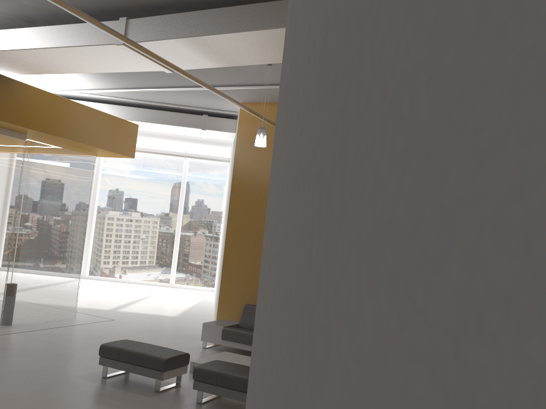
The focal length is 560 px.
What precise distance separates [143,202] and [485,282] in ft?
60.5

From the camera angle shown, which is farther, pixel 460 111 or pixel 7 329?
pixel 7 329

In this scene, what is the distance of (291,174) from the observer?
1778 millimetres

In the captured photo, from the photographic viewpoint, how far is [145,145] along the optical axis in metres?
17.8

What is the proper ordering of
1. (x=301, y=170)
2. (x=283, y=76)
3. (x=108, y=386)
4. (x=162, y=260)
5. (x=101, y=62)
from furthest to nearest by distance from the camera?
(x=162, y=260) → (x=101, y=62) → (x=108, y=386) → (x=283, y=76) → (x=301, y=170)

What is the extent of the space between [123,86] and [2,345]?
4997 millimetres

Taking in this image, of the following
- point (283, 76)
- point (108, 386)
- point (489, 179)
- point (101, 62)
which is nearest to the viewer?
point (489, 179)

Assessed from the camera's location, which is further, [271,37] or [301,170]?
[271,37]

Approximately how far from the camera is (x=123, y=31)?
636 cm

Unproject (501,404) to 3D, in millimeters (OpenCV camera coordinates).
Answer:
(169, 149, 420)

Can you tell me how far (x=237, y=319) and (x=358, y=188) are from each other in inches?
380

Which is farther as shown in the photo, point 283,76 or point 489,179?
point 283,76

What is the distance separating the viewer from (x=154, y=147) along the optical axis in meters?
18.0

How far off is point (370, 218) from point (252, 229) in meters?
9.54

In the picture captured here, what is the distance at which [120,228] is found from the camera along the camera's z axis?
18239 millimetres

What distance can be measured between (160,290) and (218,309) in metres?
7.06

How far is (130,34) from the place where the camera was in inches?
250

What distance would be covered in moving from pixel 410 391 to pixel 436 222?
18 centimetres

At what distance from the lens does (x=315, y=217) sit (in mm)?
1270

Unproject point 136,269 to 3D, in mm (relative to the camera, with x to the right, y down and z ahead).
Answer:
(-4502, 2146, 18221)

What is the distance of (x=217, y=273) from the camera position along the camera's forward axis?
15.2m

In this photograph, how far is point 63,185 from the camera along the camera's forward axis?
10.2 metres

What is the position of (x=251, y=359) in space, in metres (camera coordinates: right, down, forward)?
(-0.09, 0.68, 2.45)
